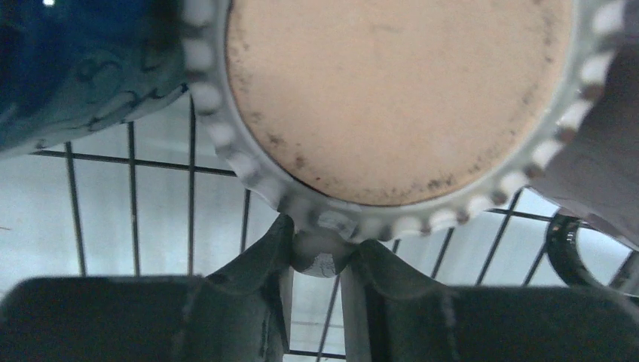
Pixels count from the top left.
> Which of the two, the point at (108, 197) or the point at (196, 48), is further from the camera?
The point at (108, 197) is deeper.
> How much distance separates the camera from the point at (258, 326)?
Somewhere near 2.2 inches.
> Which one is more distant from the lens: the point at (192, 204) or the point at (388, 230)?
My answer is the point at (192, 204).
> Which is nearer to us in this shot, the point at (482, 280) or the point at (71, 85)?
The point at (71, 85) is the nearer one.
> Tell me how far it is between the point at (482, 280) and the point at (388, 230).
Just about 5.2 inches.
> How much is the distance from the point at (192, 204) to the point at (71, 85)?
Approximately 4.6 inches.
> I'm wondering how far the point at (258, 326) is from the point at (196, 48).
Close to 2.5 inches.
